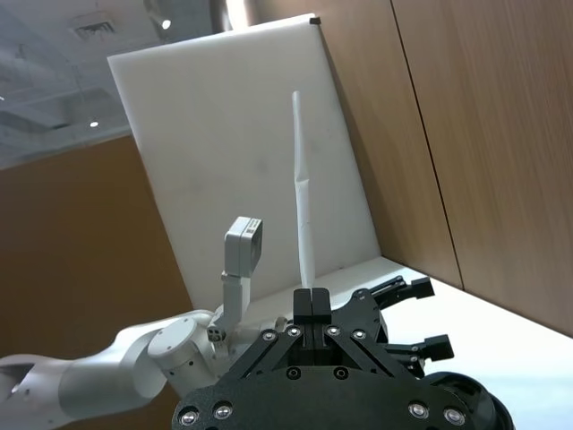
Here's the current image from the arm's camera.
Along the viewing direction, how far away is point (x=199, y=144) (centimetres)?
Roughly 87.8 cm.
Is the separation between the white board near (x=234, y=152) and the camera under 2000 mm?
Yep.
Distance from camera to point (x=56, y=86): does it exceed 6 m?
Nope.
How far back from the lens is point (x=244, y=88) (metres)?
I'd estimate 0.892 m.
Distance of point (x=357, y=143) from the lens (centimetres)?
I'd say 93.5 cm.
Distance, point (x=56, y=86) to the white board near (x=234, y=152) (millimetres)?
Roughly 3288 mm.
